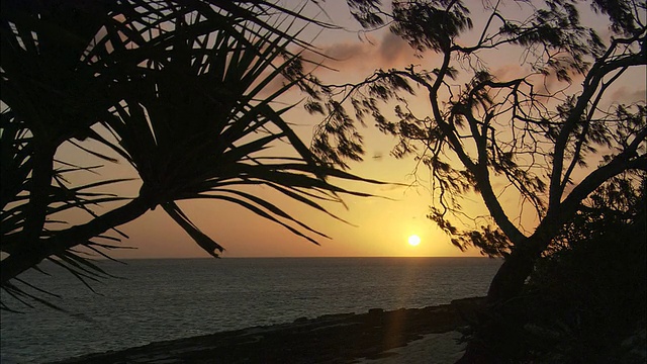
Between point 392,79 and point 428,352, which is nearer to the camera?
point 428,352

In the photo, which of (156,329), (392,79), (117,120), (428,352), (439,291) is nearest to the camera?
(117,120)

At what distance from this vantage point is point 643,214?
27.0 ft

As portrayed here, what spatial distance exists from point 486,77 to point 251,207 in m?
11.9

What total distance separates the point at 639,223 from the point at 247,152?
6842mm

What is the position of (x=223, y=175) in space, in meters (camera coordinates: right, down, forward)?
(-0.45, -0.03, 3.07)

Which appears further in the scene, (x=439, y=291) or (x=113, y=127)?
(x=439, y=291)

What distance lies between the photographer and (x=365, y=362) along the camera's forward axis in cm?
1259

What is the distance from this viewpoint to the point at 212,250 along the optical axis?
328cm

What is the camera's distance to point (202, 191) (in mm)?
3258

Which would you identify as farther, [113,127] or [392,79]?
[392,79]

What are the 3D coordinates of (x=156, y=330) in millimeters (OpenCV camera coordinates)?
(-10610, 9392, 43031)

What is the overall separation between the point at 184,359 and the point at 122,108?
542 inches

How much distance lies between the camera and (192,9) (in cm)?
287

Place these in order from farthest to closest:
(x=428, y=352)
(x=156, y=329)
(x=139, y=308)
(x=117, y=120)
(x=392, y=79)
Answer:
(x=139, y=308)
(x=156, y=329)
(x=392, y=79)
(x=428, y=352)
(x=117, y=120)

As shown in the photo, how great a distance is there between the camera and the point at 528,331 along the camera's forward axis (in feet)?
31.7

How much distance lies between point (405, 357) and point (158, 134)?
403 inches

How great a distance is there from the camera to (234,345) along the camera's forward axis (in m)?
17.0

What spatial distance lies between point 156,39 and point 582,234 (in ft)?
25.6

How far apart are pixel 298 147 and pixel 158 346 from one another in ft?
60.4

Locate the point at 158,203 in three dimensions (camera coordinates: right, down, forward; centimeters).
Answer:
(-78, 10, 322)

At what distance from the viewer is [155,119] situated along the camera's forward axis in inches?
121

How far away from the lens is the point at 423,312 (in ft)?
71.7
